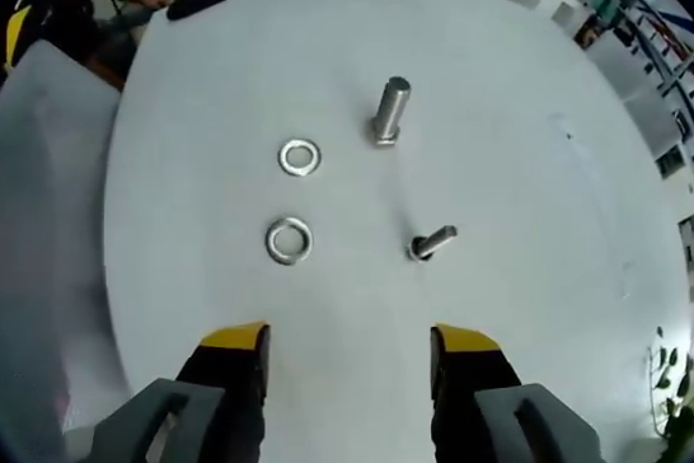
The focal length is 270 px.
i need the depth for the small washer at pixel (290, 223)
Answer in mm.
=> Roughly 198 millimetres.
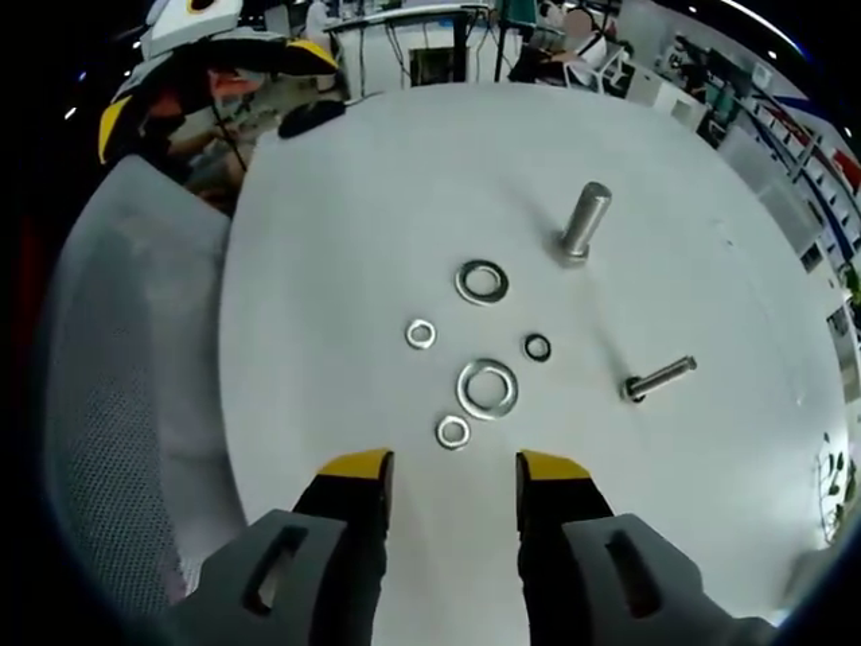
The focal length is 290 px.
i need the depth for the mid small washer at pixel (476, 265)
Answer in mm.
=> Roughly 192 millimetres.
